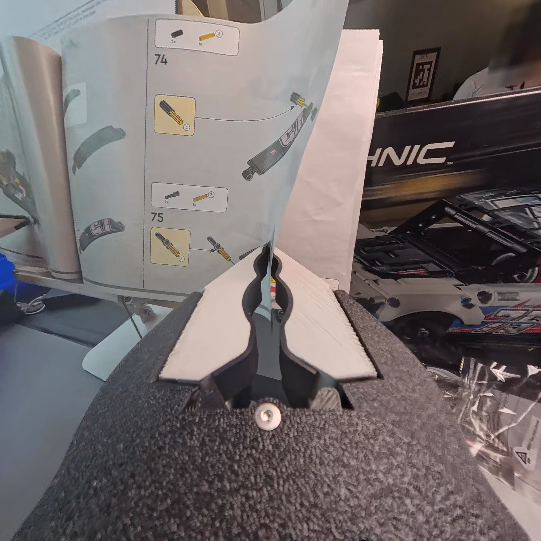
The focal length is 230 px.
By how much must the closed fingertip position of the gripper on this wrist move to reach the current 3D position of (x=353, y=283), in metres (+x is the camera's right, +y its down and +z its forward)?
(0.091, 0.028, 0.097)

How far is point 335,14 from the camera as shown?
0.114 m

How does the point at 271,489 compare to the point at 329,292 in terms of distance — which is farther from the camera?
the point at 329,292

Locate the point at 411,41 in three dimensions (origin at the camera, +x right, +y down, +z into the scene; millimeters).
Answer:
(1480, -2398, 2378)

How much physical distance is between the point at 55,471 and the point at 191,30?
417 millimetres

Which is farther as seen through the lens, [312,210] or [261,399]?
[261,399]

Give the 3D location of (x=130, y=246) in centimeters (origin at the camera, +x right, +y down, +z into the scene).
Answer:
(-11.3, -1.9, 18.3)

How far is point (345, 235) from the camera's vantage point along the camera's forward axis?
6.22 inches

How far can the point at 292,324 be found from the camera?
0.080m

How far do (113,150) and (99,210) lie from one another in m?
0.050

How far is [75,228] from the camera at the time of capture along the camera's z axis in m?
0.208

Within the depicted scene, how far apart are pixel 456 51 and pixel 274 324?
341.0 centimetres

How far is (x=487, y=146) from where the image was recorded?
145mm

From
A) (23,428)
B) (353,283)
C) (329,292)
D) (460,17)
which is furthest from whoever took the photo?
(460,17)

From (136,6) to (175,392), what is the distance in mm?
264

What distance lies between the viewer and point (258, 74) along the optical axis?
14.7 centimetres

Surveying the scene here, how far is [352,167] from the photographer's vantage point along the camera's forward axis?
0.152 meters

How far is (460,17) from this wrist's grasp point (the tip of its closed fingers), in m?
3.600

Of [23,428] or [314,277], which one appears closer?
[314,277]

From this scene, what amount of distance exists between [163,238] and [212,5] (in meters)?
2.550

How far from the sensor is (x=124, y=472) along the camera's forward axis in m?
0.043

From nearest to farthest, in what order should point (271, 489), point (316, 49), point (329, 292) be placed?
point (271, 489) < point (329, 292) < point (316, 49)

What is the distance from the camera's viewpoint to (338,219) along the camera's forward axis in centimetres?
15.7

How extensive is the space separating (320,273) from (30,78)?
0.285 m

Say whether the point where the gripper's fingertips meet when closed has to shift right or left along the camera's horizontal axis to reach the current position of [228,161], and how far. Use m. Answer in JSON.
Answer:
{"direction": "left", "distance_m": 0.029}

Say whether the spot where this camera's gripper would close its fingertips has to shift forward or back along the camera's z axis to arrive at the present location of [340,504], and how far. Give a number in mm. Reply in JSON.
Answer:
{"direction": "back", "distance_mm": 113}

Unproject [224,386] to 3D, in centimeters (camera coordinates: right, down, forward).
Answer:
(-1.4, 3.5, 6.8)
